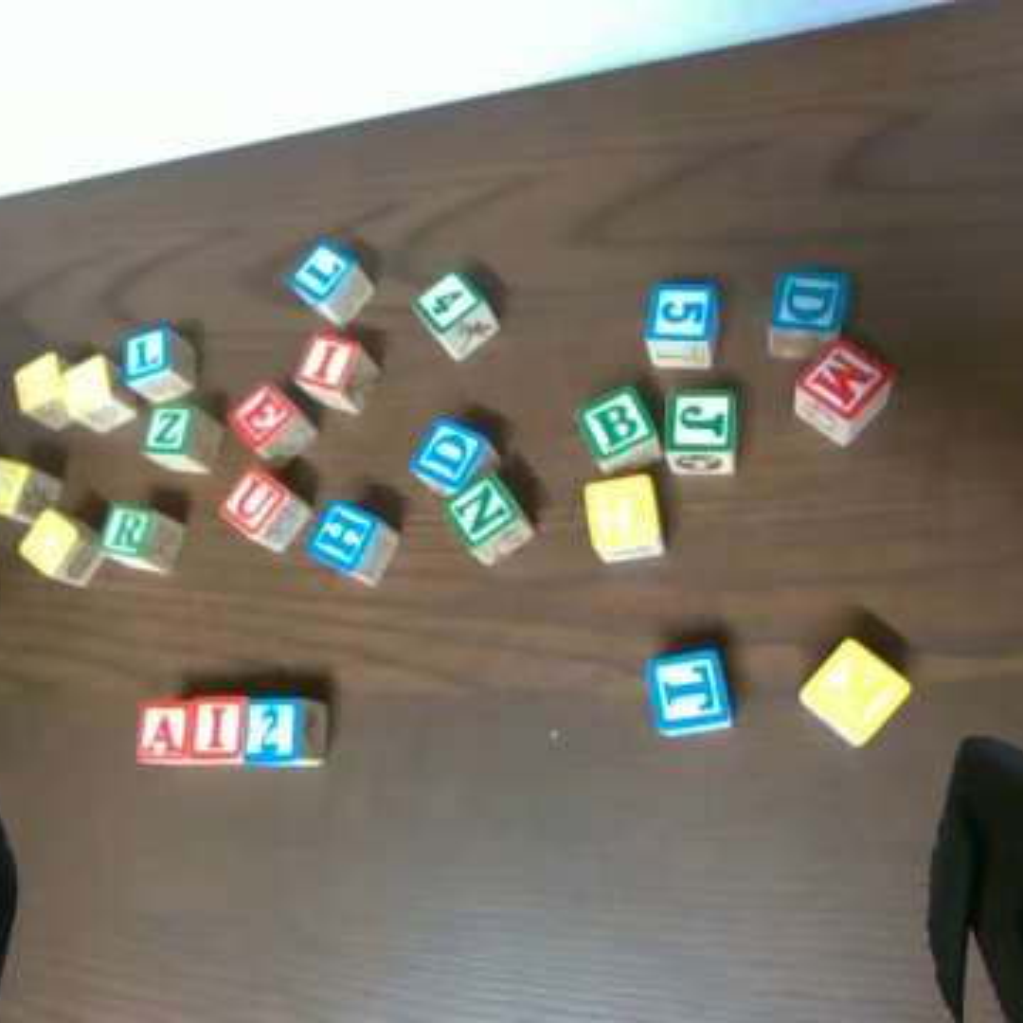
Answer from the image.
Suppose a robot drags the blue block at column 691, row 706 a little to the left. Relative to the image, is that toward the centre or away from the centre?
toward the centre
Which side edge of the image, right or left, would the blue block at column 691, row 706 reach first if pushed sideways along the shortest route out?
right
